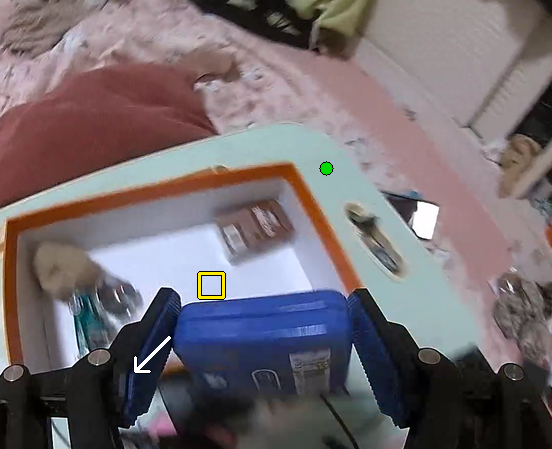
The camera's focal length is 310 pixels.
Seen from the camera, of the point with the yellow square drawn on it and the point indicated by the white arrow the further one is the point with the yellow square drawn on it.
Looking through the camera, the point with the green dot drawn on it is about 0.364 m away.
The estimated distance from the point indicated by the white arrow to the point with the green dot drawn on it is 0.326 m.
